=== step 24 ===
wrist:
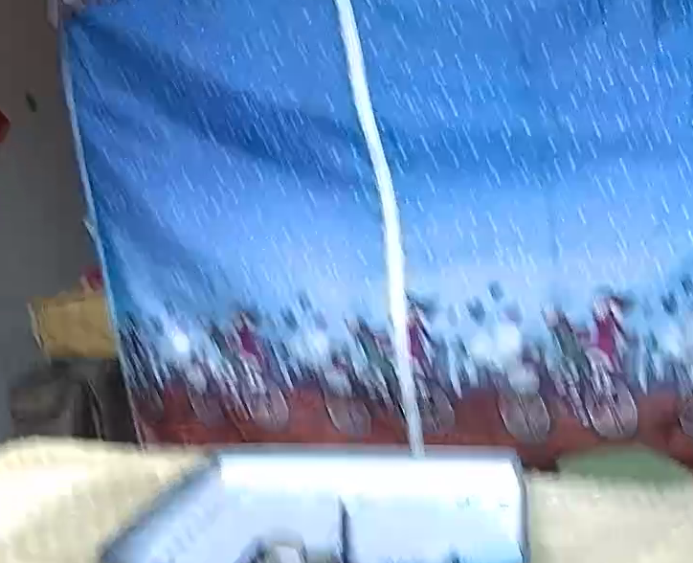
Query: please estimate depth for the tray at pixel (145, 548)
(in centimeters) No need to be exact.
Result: 49 cm
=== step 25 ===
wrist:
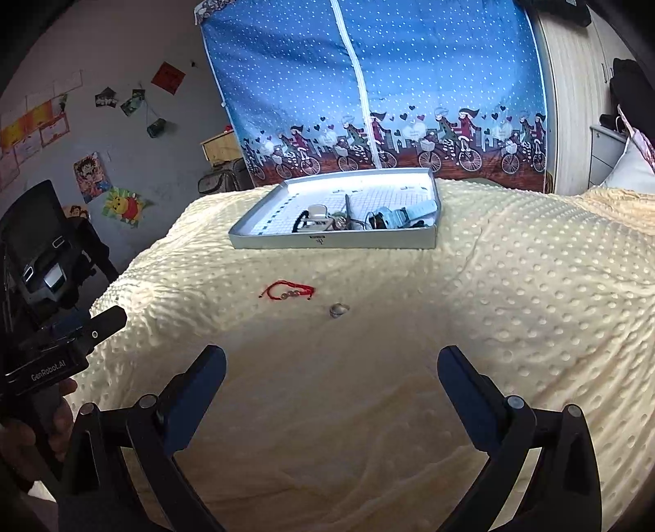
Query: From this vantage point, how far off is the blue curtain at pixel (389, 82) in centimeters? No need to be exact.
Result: 74 cm
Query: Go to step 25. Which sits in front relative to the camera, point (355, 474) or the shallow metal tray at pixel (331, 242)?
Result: point (355, 474)
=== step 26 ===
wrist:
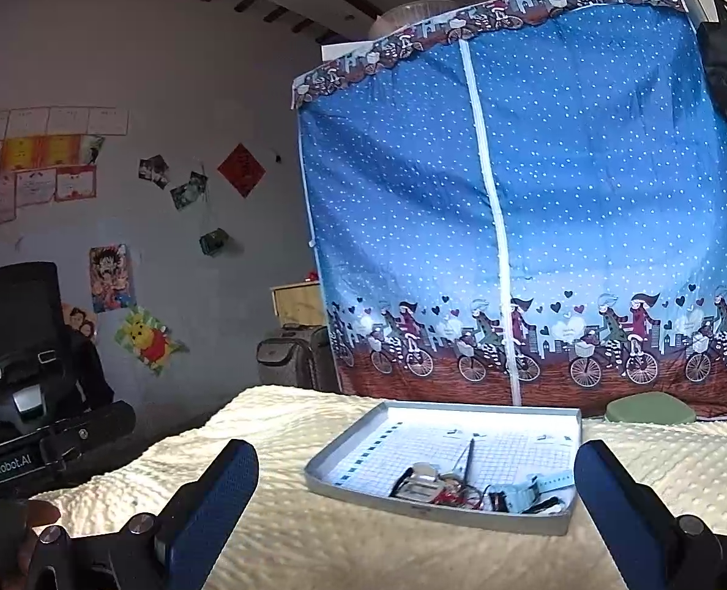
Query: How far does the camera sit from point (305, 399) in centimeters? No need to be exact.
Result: 83 cm
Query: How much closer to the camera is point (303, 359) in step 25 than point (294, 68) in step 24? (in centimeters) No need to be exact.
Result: 96 cm
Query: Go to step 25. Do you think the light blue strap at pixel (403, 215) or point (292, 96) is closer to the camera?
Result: the light blue strap at pixel (403, 215)
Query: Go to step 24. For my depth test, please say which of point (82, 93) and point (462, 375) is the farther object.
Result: point (82, 93)
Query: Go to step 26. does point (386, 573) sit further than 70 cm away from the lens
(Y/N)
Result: N
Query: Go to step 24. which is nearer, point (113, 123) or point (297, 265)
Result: point (297, 265)
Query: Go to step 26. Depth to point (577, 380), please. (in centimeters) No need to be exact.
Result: 95 cm
